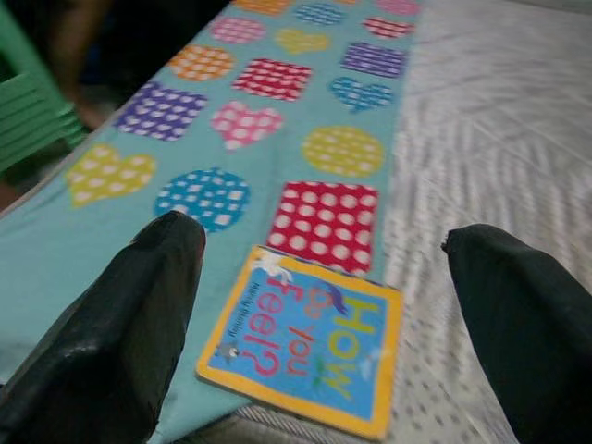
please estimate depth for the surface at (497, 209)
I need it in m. Looks like 0.555 metres.
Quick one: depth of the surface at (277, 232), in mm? It's about 493 millimetres away.
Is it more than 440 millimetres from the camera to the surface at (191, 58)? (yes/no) Yes
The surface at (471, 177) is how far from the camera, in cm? It's 59.9 centimetres away.
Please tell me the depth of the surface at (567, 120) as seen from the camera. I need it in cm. It's roughly 73.5 centimetres from the lens.
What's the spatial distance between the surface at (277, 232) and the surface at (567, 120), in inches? Close to 25.2 inches.
